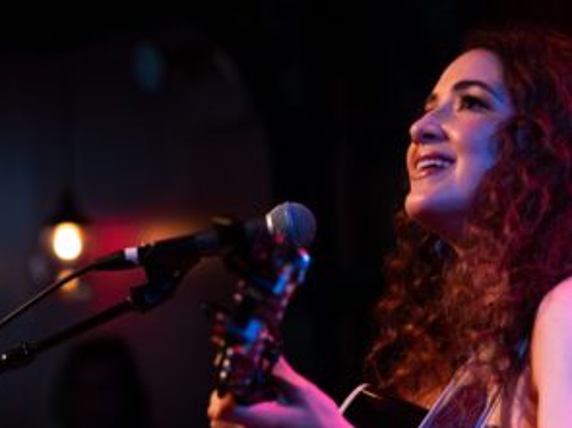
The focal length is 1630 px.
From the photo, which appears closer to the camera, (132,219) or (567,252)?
(567,252)

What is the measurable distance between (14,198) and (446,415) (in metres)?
6.11

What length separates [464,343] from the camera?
2.59m

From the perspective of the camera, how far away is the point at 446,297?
2778 mm

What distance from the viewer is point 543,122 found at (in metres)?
2.57

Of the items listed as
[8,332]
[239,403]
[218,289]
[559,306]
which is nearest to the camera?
[239,403]

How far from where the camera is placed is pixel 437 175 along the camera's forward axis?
8.38ft

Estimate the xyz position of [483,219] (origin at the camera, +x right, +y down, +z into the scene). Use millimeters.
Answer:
(304, 9, 2530)

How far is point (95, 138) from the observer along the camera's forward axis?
7.81 m

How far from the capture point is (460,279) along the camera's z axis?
2.71 metres

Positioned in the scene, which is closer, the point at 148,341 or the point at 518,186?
the point at 518,186

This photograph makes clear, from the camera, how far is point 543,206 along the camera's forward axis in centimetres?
249

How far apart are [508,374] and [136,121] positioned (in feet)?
17.2

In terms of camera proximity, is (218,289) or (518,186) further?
(218,289)

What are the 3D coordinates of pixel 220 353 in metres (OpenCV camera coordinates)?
(-0.08, 0.16, 1.92)

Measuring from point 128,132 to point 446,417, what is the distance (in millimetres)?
5245

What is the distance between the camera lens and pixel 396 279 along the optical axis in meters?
3.12

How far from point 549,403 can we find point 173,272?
539 millimetres

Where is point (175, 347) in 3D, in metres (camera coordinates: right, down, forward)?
(-0.49, 0.60, 7.31)

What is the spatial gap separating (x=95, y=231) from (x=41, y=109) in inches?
32.8

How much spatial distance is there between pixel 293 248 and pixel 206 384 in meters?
5.26

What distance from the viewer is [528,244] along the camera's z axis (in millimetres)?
2470

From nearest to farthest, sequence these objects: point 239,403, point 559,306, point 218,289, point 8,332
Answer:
point 239,403
point 559,306
point 218,289
point 8,332
